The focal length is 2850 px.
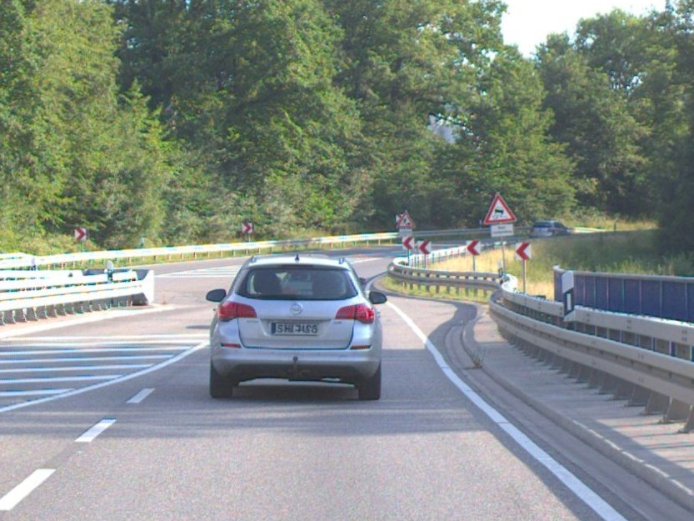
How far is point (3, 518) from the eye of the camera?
16124mm

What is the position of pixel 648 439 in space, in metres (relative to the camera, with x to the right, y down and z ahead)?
(2.37, 1.40, 22.43)

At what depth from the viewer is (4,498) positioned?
17311 millimetres

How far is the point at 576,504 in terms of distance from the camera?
57.6 feet

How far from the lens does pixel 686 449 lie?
21.2 meters

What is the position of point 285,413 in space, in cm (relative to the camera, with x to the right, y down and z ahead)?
(-59, 146, 2742)

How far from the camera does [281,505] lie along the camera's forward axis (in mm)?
17110

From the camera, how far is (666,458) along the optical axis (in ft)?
66.6

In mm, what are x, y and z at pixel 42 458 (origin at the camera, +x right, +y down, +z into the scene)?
(-2193, 1421, 20565)

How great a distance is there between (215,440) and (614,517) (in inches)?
275

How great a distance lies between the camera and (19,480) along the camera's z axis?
18742 mm

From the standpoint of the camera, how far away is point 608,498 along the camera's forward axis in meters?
18.0

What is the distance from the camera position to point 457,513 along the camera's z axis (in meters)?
17.0
